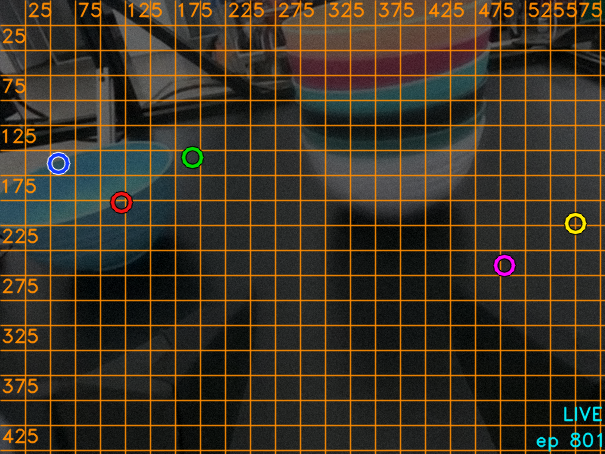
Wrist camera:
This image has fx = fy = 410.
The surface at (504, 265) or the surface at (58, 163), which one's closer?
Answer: The surface at (504, 265)
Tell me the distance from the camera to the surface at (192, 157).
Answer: 22.6 inches
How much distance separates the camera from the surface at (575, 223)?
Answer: 12.2 inches
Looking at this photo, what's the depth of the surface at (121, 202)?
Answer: 12.0 inches
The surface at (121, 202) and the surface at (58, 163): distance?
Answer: 5.8 inches
